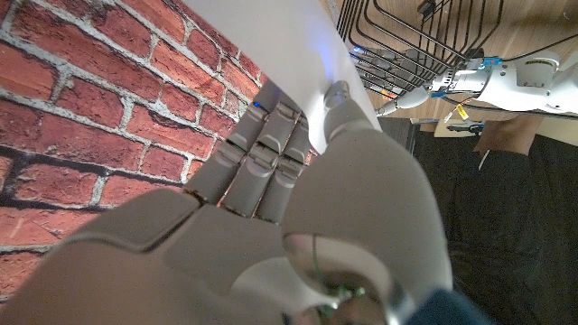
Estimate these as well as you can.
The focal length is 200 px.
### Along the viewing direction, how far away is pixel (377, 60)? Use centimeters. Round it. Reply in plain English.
Pixel (377, 60) is at a depth of 46 cm.

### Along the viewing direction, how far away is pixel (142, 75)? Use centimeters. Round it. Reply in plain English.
Pixel (142, 75) is at a depth of 41 cm.

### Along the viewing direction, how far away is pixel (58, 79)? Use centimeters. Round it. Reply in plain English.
Pixel (58, 79) is at a depth of 32 cm.

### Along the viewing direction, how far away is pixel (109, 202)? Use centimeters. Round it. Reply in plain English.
Pixel (109, 202) is at a depth of 39 cm.

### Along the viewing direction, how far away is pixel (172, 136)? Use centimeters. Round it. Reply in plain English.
Pixel (172, 136) is at a depth of 47 cm.

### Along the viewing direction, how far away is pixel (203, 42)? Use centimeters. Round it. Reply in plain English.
Pixel (203, 42) is at a depth of 50 cm.

